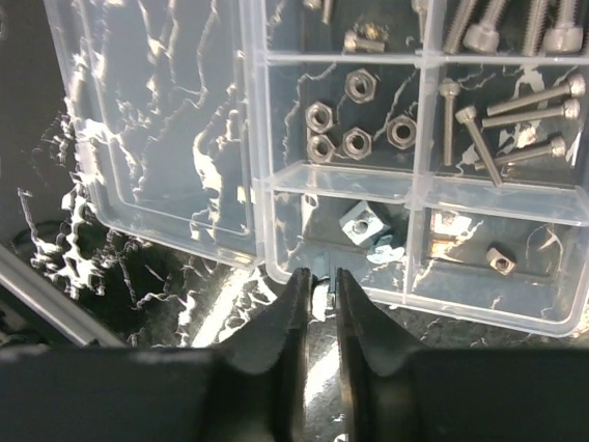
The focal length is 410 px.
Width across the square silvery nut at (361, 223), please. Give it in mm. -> 19 mm.
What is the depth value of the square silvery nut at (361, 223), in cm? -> 20.3 cm.
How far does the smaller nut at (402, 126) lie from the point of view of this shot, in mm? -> 181 mm.
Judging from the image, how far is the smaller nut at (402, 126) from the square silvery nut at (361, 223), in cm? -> 5.1 cm.
